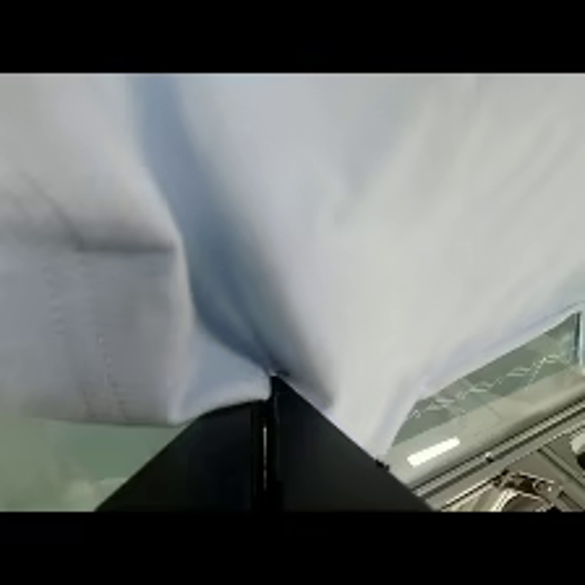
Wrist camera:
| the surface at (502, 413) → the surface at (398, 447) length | 0.10 m. |
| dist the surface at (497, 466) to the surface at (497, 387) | 0.08 m. |
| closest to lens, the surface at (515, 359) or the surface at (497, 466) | The surface at (515, 359). |
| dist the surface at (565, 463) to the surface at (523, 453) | 0.03 m. |
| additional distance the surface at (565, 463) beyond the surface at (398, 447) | 0.11 m. |
